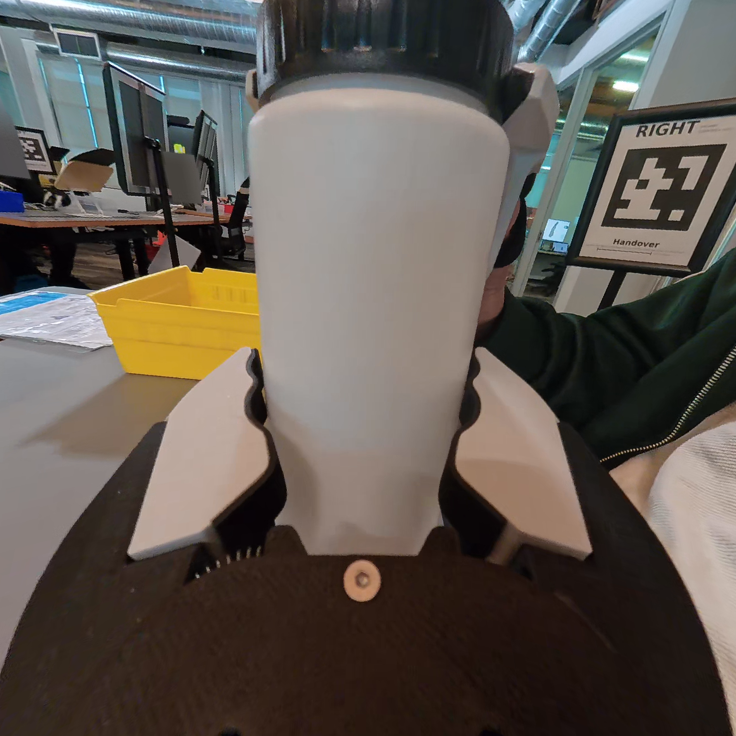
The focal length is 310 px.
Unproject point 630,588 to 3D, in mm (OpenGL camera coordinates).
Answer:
(44, -37, -52)

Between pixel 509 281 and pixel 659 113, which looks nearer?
pixel 659 113

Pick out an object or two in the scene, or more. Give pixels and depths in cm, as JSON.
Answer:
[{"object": "bottle", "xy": [374, 257], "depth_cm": 7.5}, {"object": "yellow bin", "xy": [177, 330], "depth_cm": 36.0}]

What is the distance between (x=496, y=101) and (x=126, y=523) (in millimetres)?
127

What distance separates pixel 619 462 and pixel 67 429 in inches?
20.63

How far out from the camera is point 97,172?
2069mm

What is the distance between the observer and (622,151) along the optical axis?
0.670 m

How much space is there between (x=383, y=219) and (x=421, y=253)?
0.012 m

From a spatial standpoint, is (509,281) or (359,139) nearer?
(359,139)

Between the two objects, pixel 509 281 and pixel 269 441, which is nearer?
pixel 269 441

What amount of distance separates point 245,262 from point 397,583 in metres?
5.574

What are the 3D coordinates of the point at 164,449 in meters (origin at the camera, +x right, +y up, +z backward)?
(-0.051, -0.020, -0.078)

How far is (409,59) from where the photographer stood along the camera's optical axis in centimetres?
6.6

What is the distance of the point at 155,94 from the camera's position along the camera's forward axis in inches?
40.12

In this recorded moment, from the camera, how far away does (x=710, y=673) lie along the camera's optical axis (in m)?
0.044

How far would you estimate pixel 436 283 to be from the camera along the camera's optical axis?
81mm

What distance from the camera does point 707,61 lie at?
1.988 meters

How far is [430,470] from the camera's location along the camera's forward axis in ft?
0.357
